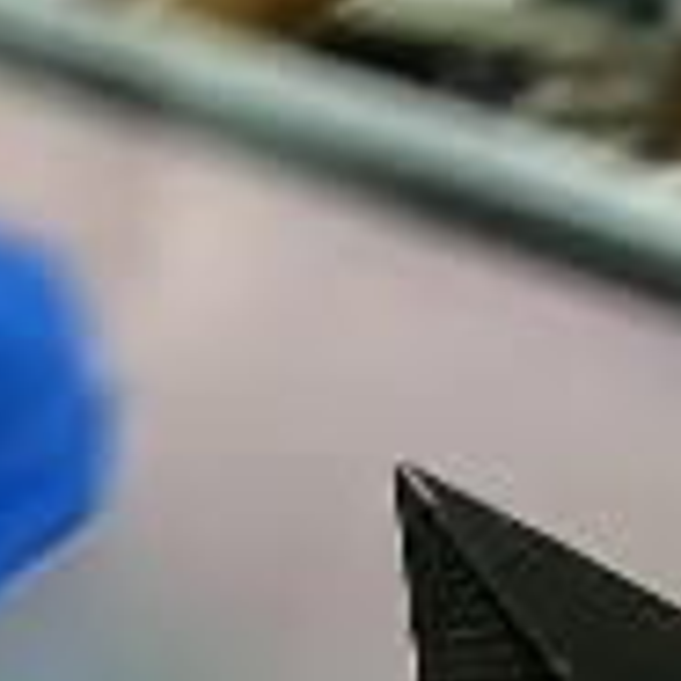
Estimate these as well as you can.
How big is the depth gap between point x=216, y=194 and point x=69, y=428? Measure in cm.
24.6
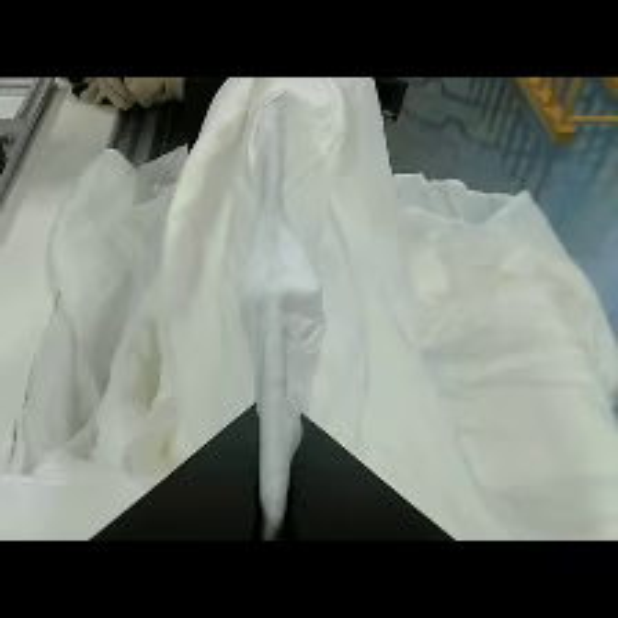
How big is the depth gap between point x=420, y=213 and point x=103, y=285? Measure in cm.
8.7
